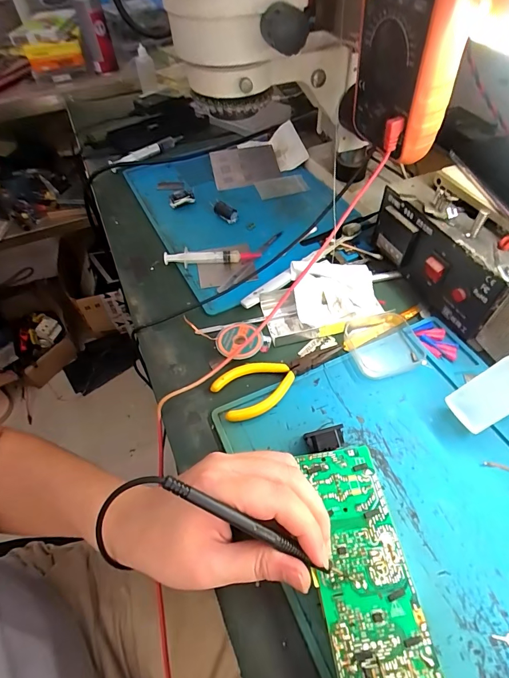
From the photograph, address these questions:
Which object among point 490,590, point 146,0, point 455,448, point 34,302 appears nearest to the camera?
point 490,590

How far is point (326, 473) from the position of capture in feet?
0.878

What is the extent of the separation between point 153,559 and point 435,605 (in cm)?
18.0

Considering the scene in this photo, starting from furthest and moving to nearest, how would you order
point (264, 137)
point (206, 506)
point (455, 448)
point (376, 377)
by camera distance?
point (264, 137), point (376, 377), point (455, 448), point (206, 506)

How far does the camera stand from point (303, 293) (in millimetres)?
391

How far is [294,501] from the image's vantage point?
214 mm

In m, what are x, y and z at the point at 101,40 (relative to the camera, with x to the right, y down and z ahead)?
(-0.328, -0.639, 0.793)

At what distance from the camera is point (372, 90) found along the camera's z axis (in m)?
0.312

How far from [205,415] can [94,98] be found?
75.6 cm

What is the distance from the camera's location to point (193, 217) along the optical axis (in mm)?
504

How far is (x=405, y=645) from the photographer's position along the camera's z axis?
0.681ft

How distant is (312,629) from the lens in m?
0.230

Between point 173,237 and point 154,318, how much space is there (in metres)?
0.139

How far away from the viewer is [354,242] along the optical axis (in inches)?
17.97

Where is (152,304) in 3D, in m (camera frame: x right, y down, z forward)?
(-0.114, -0.039, 0.414)

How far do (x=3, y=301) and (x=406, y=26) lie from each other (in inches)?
64.08

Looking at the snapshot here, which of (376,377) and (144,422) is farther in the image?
(144,422)

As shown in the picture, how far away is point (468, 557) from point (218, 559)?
0.563 feet

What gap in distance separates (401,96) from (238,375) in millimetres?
264

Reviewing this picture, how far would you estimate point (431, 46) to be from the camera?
0.244 metres

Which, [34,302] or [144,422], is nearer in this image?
[144,422]

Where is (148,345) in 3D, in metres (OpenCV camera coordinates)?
(-0.106, 0.007, 0.371)
